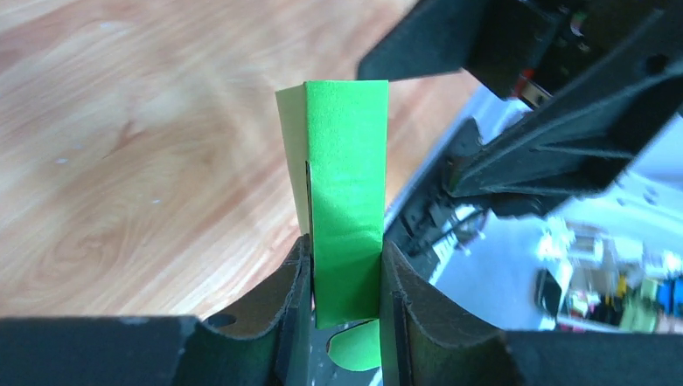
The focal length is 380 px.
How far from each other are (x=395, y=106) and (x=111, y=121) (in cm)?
27.3

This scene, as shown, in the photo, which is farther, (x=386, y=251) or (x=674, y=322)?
(x=674, y=322)

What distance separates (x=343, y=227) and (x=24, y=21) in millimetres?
206

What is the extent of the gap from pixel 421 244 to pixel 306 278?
13.92 inches

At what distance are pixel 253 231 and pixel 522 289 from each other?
568mm

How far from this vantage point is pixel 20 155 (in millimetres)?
199

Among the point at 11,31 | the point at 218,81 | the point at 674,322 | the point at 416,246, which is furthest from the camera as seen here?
the point at 674,322

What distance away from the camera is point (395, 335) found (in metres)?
0.085

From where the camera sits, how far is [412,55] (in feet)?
0.698

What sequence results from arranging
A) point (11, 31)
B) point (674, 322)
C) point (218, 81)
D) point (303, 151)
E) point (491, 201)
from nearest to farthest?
point (303, 151) < point (11, 31) < point (218, 81) < point (491, 201) < point (674, 322)

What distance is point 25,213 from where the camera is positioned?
0.201 m

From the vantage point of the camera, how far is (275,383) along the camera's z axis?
6.0 centimetres

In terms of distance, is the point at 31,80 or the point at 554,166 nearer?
the point at 554,166

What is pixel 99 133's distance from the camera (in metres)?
0.223

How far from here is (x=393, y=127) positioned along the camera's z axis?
0.409m

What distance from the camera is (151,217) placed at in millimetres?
244

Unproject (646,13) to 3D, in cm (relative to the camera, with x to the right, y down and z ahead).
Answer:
(11.9, -7.0, 14.4)

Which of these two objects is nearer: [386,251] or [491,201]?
[386,251]

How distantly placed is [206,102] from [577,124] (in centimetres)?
22.5

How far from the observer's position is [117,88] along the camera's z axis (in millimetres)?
229

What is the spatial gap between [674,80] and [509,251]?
0.535 metres

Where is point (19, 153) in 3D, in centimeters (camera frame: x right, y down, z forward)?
(-16.6, -2.0, 19.9)

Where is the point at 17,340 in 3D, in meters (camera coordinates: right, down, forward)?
(-0.027, 0.012, 0.032)
